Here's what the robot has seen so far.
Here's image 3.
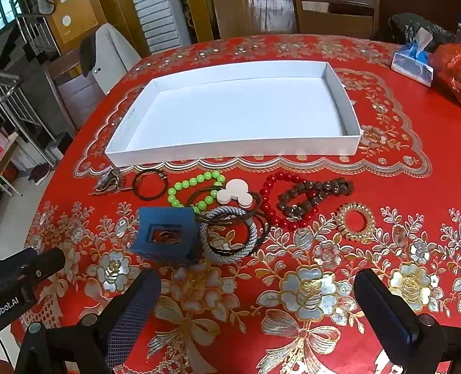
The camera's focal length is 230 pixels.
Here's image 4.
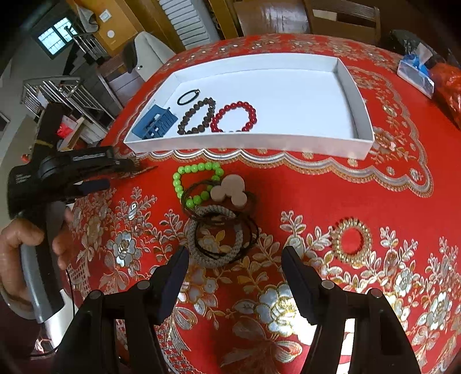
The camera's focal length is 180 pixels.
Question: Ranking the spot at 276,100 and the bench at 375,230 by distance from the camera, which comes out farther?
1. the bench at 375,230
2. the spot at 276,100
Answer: 2

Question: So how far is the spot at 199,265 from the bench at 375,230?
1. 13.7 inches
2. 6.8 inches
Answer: 2

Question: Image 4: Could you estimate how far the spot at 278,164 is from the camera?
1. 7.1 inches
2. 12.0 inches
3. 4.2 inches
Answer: 1

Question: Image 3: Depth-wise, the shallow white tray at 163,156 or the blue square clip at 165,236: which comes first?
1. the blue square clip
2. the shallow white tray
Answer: 1

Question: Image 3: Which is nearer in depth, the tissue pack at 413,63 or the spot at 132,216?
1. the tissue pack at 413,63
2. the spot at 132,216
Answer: 2

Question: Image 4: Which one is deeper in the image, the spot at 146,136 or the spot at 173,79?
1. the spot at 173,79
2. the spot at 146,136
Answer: 1

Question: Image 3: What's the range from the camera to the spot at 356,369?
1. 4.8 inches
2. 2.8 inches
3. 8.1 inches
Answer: 1

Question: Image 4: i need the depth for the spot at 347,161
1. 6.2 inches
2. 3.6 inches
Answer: 1

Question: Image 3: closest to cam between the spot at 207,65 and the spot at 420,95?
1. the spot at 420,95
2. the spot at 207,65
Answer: 1

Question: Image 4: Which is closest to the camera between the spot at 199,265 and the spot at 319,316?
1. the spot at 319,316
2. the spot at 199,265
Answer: 1

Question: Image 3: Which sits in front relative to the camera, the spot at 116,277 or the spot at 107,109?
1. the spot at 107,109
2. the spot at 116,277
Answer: 2

